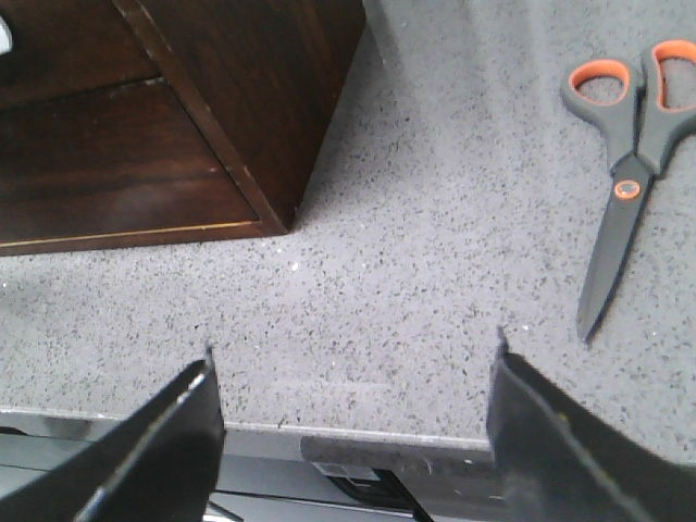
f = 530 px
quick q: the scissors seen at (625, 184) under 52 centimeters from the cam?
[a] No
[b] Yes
b
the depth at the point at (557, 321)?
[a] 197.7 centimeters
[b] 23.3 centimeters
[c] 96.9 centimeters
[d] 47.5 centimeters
b
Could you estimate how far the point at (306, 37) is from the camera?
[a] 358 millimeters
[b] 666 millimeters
a
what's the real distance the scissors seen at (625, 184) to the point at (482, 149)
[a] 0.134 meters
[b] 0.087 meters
b
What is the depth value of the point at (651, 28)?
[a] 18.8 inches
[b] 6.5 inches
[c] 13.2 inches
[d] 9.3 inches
c
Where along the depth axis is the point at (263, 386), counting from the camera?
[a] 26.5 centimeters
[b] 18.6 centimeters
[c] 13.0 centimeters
a
